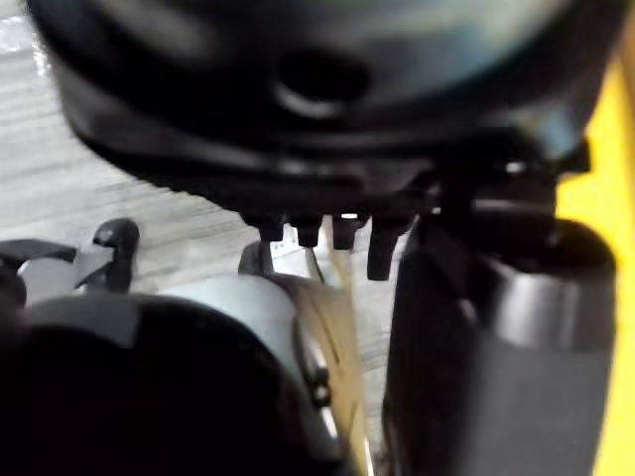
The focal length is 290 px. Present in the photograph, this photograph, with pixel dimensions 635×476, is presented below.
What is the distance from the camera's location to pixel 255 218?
116mm

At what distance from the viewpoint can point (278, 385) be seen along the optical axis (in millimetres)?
105

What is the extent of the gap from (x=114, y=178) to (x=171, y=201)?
0.11m

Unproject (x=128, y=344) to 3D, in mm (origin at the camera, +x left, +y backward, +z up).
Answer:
(57, -84, -25)

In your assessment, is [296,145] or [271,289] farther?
[271,289]

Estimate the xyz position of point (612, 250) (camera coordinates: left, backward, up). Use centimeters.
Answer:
(-3.7, -3.8, 0.1)

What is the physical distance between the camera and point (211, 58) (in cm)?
3.7

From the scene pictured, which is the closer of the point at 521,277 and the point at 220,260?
the point at 521,277

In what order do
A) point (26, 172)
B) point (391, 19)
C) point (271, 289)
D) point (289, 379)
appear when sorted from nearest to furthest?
point (391, 19), point (289, 379), point (271, 289), point (26, 172)

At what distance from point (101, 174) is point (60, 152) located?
0.260 ft

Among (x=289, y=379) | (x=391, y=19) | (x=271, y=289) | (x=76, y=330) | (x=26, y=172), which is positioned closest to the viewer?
(x=391, y=19)

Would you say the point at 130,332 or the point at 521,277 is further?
the point at 130,332

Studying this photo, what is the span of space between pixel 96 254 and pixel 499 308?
617 millimetres

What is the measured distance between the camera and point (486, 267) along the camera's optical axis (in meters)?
0.04

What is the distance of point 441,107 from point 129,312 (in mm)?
104

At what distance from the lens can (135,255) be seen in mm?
583

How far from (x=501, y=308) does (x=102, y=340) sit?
9.7 centimetres

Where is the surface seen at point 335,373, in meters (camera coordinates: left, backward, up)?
(-0.002, -0.105, -0.041)

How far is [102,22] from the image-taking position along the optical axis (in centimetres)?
3.5

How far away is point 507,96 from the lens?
1.53 inches

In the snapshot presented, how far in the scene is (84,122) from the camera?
0.149 feet

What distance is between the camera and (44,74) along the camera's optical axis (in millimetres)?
515

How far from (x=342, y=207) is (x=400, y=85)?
27 millimetres
